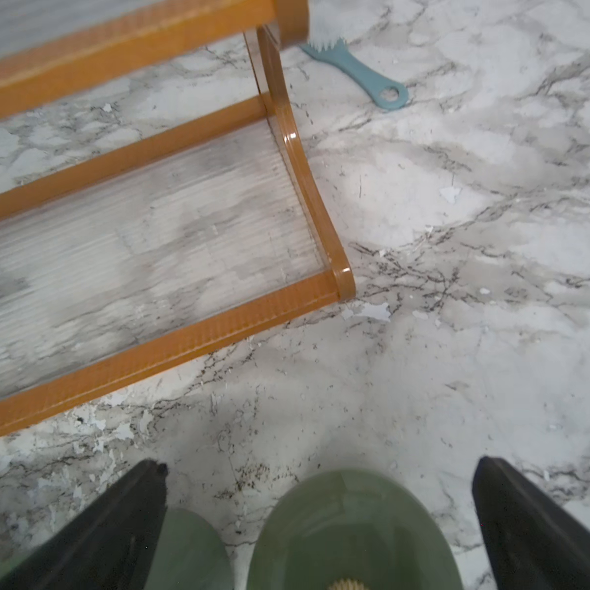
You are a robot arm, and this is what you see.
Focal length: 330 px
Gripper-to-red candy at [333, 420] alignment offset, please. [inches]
can't see any red candy
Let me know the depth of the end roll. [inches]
no end roll visible
